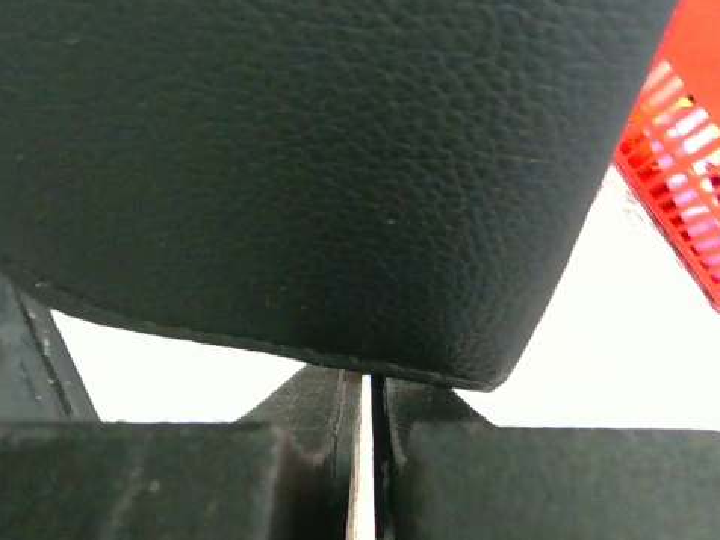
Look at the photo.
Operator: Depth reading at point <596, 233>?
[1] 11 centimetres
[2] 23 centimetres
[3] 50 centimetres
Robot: [3]
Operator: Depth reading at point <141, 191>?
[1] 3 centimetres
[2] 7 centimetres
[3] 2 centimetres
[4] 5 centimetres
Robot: [2]
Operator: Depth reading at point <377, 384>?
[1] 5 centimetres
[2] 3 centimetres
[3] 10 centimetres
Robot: [3]
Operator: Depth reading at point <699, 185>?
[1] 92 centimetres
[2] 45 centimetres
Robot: [2]
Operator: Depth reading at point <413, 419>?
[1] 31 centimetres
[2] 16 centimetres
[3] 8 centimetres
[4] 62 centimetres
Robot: [3]
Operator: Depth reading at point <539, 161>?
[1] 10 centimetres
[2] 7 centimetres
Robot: [2]
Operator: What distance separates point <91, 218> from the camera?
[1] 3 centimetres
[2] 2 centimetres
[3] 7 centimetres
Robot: [3]
